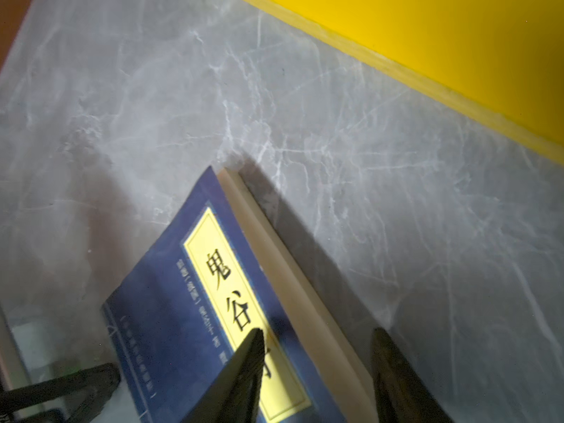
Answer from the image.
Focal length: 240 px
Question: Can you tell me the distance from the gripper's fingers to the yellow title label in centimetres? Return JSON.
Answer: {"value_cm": 3.0}

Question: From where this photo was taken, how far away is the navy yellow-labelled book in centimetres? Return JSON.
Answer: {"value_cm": 12.0}

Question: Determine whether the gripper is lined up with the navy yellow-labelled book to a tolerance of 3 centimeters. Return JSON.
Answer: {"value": false}

